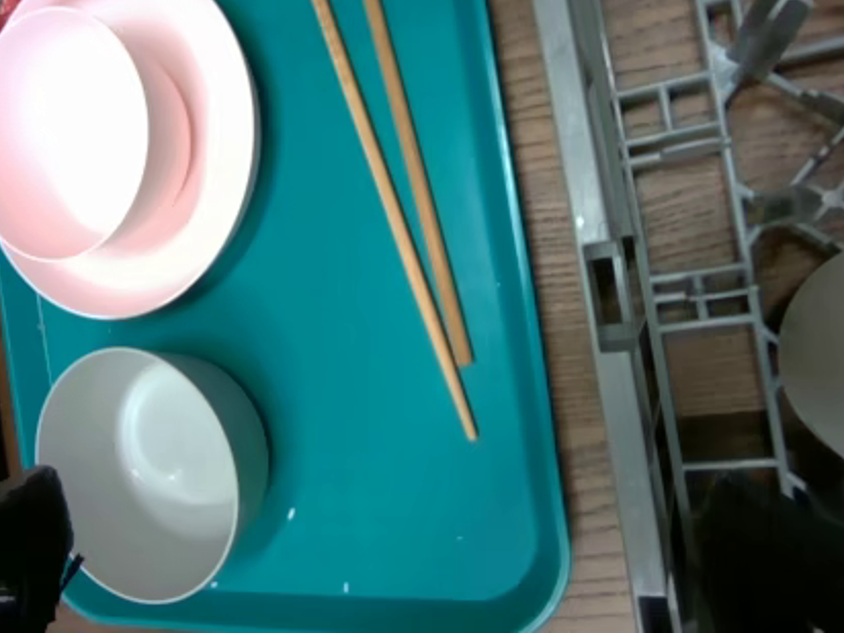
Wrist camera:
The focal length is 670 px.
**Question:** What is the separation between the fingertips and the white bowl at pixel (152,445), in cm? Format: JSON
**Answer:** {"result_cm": 29.6}

